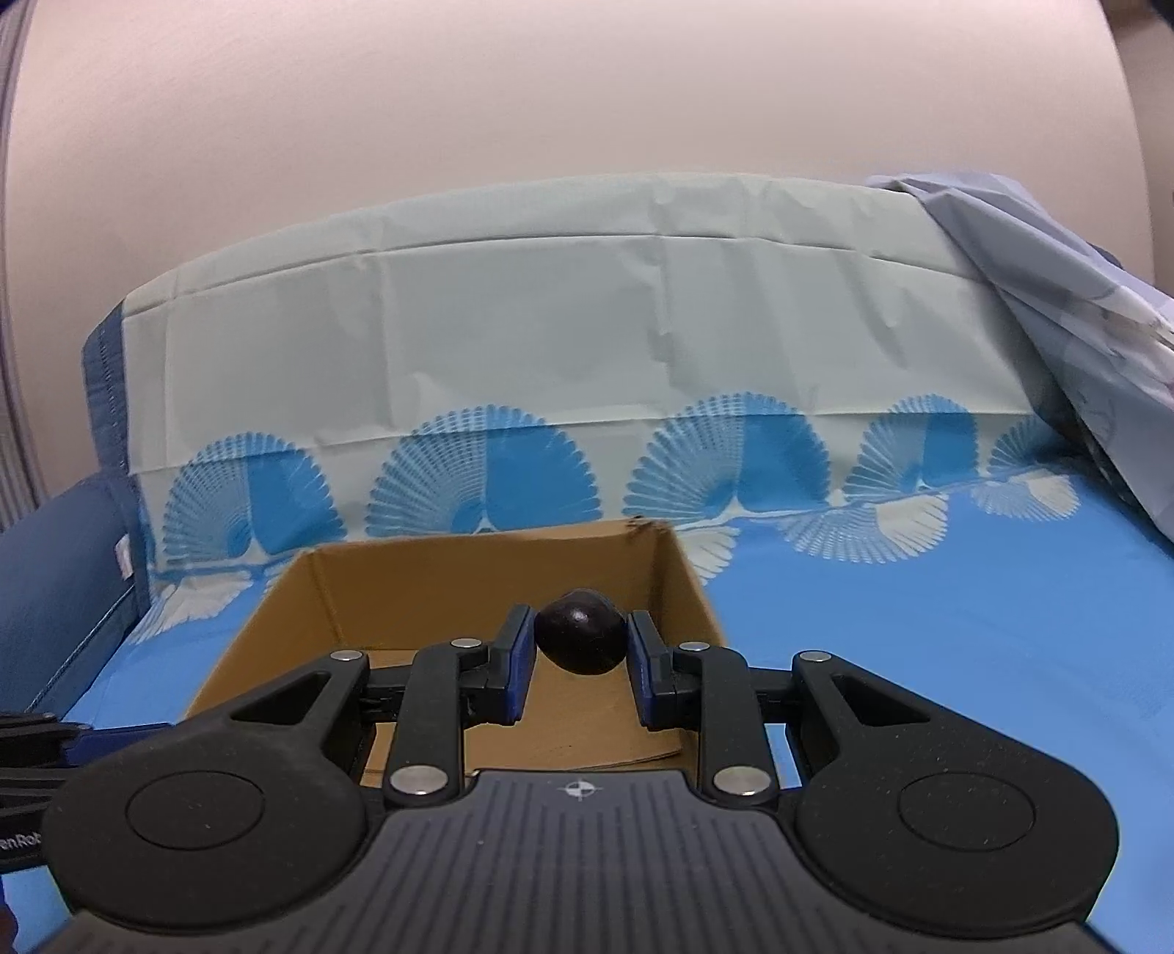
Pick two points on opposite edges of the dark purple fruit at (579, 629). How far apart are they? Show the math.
True size ≈ 2.2 cm
Endpoints: (556, 599), (610, 670)
Size in pixels = √((610 - 556)² + (670 - 599)²) = 89 px
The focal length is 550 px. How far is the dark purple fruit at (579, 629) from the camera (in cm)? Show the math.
Distance = focal length · true size / size in pixels = 550 · 2.2 / 89 = 13.6 cm
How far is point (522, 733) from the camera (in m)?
0.35
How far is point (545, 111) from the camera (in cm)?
65.4
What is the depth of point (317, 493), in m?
0.60
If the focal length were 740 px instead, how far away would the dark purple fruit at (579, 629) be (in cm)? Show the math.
Distance = focal length · true size / size in pixels = 740 · 2.2 / 89 = 18.3 cm
